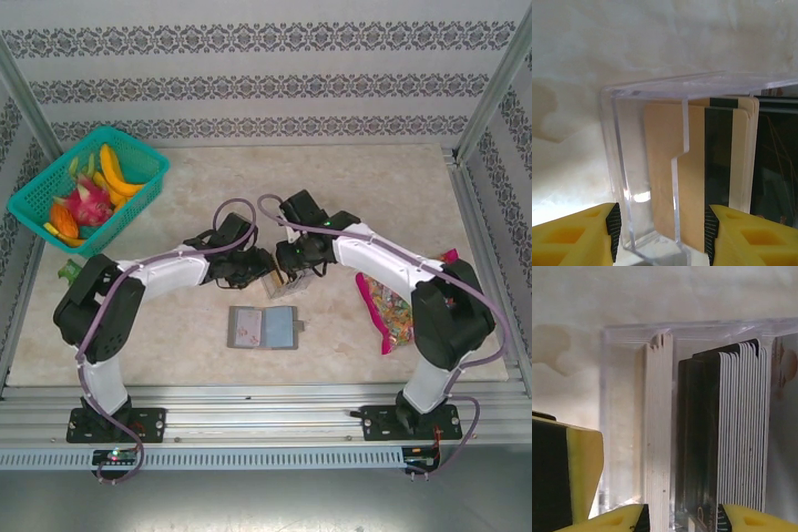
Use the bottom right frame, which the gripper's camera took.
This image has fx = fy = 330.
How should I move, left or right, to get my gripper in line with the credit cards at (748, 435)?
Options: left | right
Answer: right
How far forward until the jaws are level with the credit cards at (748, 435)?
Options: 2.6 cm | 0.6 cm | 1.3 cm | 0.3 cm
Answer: 2.6 cm
